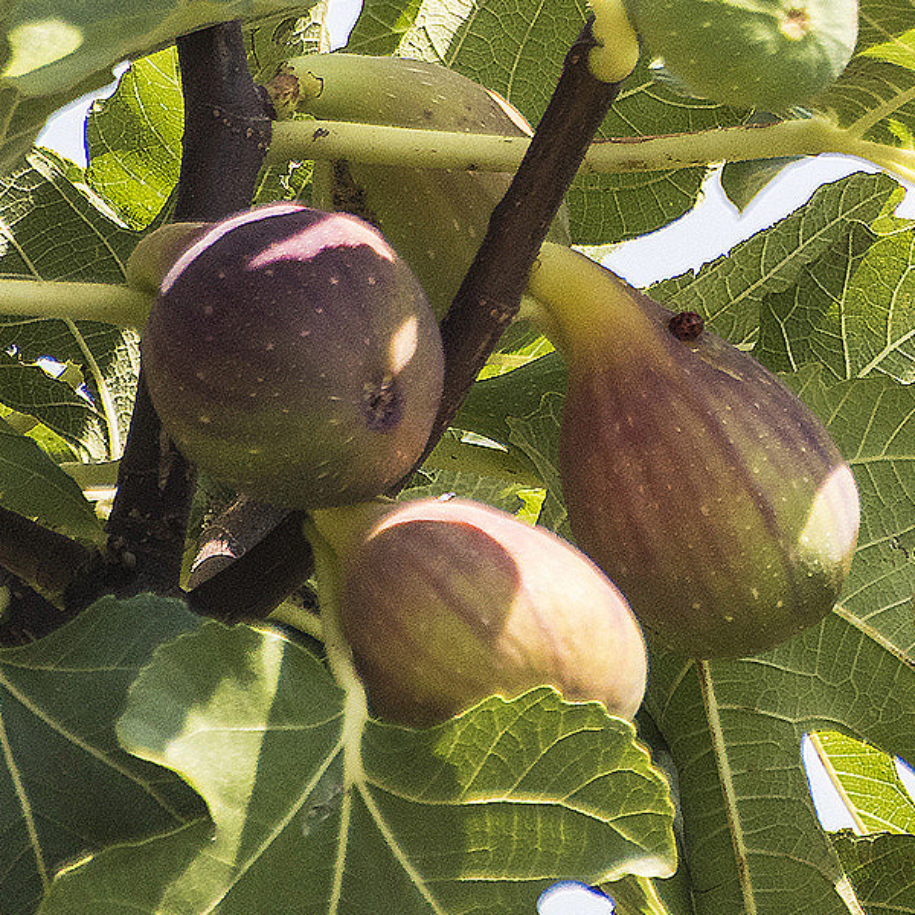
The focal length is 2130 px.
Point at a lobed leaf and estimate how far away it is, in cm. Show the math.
Location: (371, 807)
Edges: (60, 876), (668, 807)
Size in the image = sqrt((668 - 60)^2 + (876 - 807)^2) = 612 px
Physical size: about 8.7 cm
Depth = focal length * physical size / size in the image = 2130 * 8.7 / 612 = 30.3 cm
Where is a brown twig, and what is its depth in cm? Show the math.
Location: (479, 285)
Edges: (260, 610), (612, 84)
Size in the image = sqrt((612 - 260)^2 + (610 - 84)^2) = 633 px
Physical size: about 9.7 cm
Depth = focal length * physical size / size in the image = 2130 * 9.7 / 633 = 32.6 cm
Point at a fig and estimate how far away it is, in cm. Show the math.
Location: (691, 470)
Edges: (548, 244), (795, 632)
Size in the image = sqrt((795 - 548)^2 + (632 - 244)^2) = 460 px
Physical size: about 7.4 cm
Depth = focal length * physical size / size in the image = 2130 * 7.4 / 460 = 34.3 cm
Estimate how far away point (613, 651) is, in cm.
31.4
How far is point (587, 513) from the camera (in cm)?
34.5
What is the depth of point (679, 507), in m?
0.338
